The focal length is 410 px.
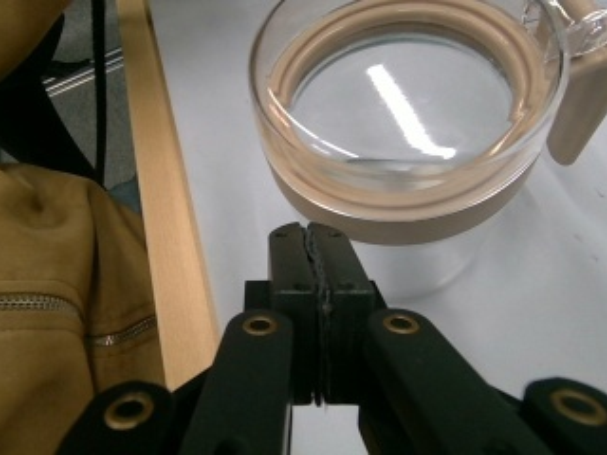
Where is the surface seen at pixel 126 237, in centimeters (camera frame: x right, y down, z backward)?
(-12.1, 0.7, -27.2)

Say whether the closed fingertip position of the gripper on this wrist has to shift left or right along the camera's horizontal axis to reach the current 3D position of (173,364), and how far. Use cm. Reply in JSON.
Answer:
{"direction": "left", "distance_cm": 6.7}

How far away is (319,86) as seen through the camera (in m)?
0.133

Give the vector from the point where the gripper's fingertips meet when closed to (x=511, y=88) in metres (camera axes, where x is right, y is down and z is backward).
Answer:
(0.057, -0.046, -0.004)

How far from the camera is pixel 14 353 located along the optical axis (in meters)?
0.159

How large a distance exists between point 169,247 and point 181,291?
0.092 ft

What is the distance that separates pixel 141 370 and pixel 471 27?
0.232m

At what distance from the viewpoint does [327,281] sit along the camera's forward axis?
3.24 inches

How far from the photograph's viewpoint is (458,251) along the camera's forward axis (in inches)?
7.60

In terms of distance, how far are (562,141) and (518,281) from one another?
6.0cm

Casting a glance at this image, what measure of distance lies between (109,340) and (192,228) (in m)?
0.089

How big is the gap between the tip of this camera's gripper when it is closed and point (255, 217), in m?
0.111

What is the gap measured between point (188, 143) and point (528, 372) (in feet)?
0.679

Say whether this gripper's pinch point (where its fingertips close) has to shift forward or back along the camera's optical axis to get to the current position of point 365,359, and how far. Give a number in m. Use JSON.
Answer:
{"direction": "back", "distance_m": 0.036}

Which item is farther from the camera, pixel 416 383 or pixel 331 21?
pixel 331 21

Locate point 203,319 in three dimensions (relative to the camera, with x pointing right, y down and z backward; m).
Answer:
(-0.053, 0.049, -0.214)

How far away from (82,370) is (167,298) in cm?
5.5

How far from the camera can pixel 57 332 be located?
0.179 meters

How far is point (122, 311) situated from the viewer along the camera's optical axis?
25.0cm

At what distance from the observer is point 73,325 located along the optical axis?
0.189 metres

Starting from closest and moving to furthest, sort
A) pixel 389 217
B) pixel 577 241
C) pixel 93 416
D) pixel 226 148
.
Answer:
pixel 93 416, pixel 389 217, pixel 577 241, pixel 226 148

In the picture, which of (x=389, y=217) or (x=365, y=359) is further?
(x=389, y=217)

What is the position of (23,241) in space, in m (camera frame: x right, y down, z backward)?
(-0.144, 0.007, -0.199)

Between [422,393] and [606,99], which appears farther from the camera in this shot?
[606,99]

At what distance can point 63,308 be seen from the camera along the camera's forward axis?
0.188 m

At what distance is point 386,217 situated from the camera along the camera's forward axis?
0.357 ft

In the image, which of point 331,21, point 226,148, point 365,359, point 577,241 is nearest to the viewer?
point 365,359
